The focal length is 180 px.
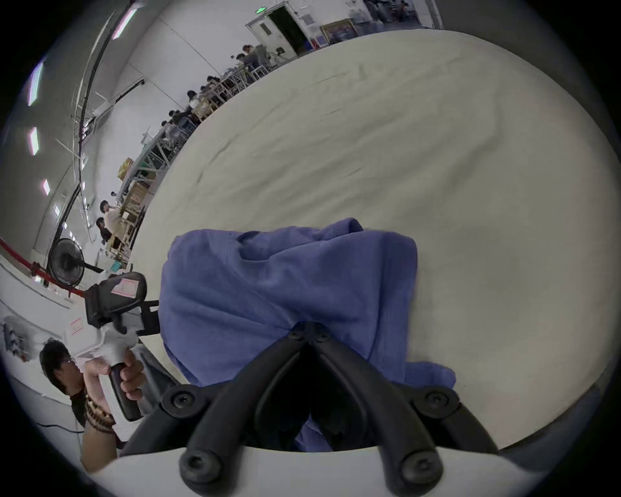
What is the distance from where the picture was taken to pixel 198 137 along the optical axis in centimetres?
76.2

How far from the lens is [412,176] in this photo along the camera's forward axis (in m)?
0.135

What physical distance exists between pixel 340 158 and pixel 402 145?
6.8 cm

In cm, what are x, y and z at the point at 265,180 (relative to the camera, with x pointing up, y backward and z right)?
(9.1, -22.9, -5.9)

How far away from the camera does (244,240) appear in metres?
0.190

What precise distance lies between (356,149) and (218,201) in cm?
22.5

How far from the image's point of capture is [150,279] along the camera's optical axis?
351 mm

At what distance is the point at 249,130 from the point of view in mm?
354

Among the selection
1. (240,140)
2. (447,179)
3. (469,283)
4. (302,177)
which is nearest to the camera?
(469,283)

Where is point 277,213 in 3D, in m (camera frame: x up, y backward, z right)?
(0.037, -0.192, -0.035)

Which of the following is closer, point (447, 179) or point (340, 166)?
point (447, 179)

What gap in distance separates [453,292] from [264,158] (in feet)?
0.941

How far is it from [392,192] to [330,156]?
8.8 cm

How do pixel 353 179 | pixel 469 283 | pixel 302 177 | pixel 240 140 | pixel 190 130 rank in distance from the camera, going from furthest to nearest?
pixel 190 130
pixel 240 140
pixel 302 177
pixel 353 179
pixel 469 283

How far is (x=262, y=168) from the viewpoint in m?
0.246

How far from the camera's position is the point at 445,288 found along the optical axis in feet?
0.329

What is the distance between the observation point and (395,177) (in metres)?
0.142

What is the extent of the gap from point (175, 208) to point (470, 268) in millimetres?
580

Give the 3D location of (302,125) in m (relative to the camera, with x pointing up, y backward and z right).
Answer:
(0.194, -0.248, -0.013)

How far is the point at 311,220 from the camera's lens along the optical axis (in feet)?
0.549

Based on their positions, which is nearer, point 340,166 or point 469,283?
point 469,283

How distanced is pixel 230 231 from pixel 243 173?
0.119 meters

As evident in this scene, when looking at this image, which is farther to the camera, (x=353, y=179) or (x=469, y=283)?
(x=353, y=179)
